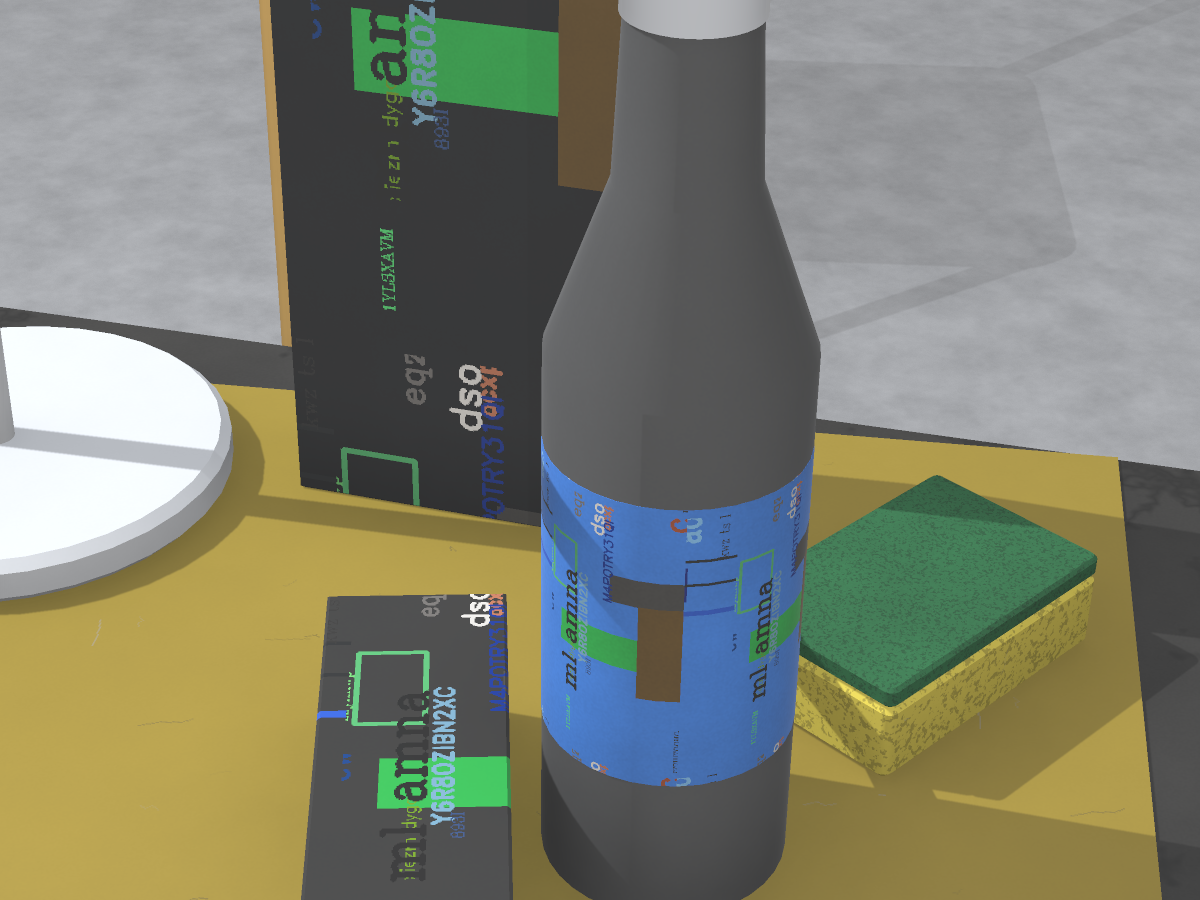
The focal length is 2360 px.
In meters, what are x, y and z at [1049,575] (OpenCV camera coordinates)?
(0.119, 0.033, 0.626)

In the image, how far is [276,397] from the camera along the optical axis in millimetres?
753

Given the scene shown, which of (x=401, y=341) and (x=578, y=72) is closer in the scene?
(x=578, y=72)

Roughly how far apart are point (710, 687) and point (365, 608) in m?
0.110

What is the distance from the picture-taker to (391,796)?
1.744 feet

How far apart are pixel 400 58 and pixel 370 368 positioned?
0.098 m

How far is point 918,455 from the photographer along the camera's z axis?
0.729m

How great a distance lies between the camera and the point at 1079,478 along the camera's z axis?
28.33 inches

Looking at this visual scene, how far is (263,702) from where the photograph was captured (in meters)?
0.622

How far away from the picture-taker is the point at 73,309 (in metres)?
2.357

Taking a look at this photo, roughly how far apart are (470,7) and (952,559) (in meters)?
0.194

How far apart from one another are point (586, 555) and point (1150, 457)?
5.635 ft

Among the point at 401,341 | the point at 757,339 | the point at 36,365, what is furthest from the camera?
the point at 36,365

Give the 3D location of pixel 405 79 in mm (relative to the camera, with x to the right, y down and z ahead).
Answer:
(-52, -99, 628)

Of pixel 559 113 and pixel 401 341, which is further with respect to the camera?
pixel 401 341

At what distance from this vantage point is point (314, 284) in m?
0.670

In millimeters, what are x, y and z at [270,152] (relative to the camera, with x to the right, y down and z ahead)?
(-301, -272, 2155)

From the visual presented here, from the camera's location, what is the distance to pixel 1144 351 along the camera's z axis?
2.316 m

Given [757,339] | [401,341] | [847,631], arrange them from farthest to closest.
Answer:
[401,341], [847,631], [757,339]

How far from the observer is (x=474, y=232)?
0.646 meters

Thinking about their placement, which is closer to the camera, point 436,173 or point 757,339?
point 757,339

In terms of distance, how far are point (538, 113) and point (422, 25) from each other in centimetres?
3.8

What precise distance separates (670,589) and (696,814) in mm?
64
